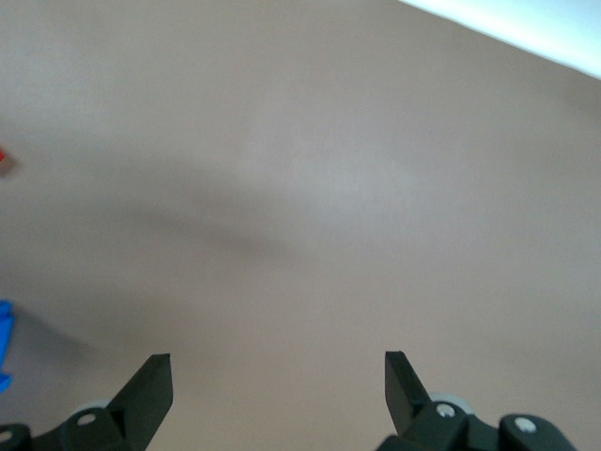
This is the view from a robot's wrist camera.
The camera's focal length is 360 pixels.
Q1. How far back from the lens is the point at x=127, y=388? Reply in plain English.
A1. The distance from the camera to the point at x=127, y=388 is 0.121 m.

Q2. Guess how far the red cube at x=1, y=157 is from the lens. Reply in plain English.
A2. The red cube at x=1, y=157 has a depth from the camera of 0.519 m.

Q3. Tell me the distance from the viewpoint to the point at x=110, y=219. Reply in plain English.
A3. From the viewpoint of this photo, the point at x=110, y=219 is 0.537 m away.

